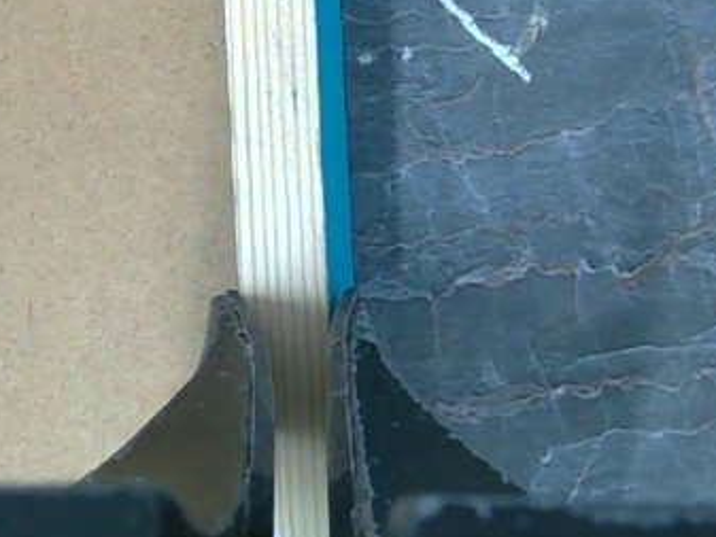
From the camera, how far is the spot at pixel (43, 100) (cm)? ~16.1 centimeters
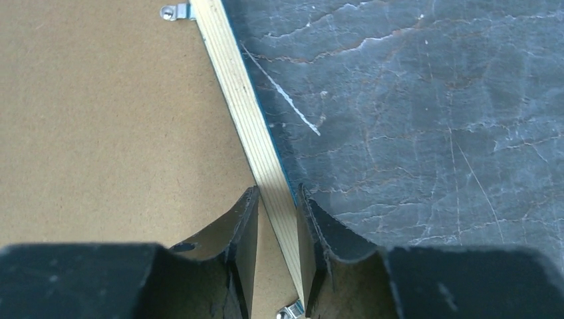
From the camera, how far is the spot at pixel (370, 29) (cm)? ~16.0 centimeters
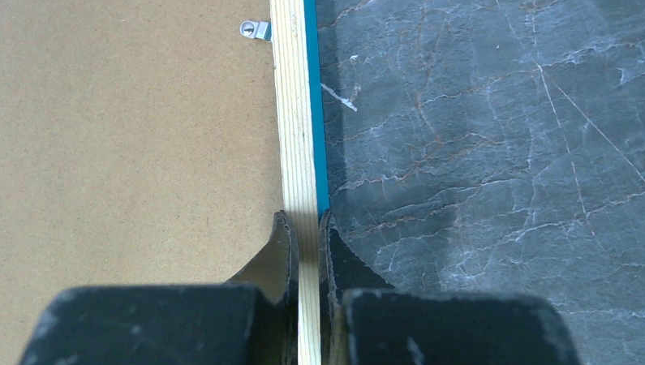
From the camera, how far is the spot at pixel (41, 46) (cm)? ~19.0 centimeters
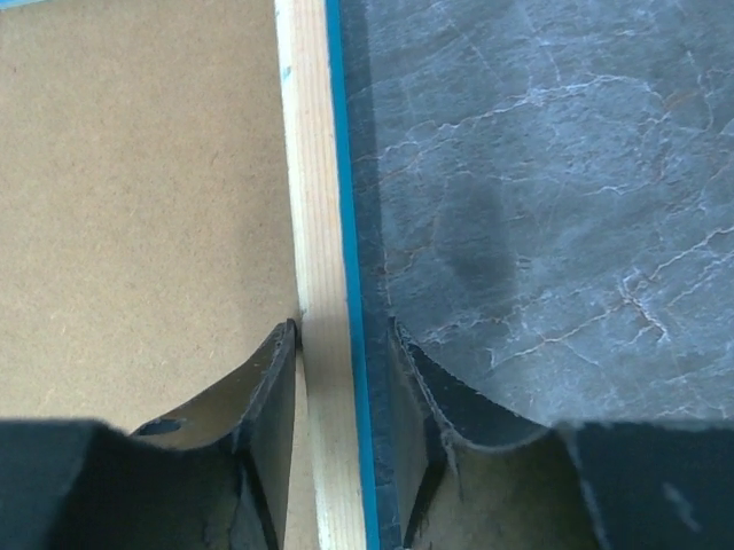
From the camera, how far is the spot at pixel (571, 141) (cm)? ~14.7 centimeters
